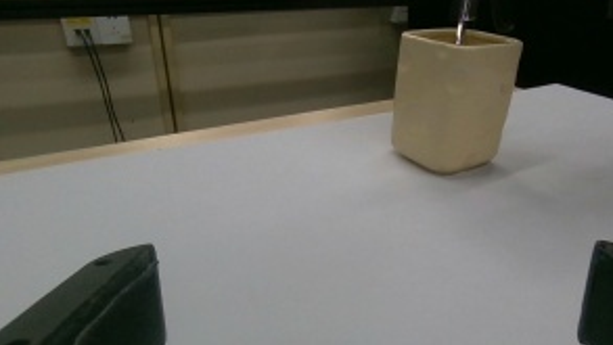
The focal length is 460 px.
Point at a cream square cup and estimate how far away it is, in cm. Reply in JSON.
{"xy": [455, 86], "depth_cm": 35.5}
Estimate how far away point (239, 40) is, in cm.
151.6
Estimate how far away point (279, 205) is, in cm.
34.8
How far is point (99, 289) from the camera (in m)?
0.073
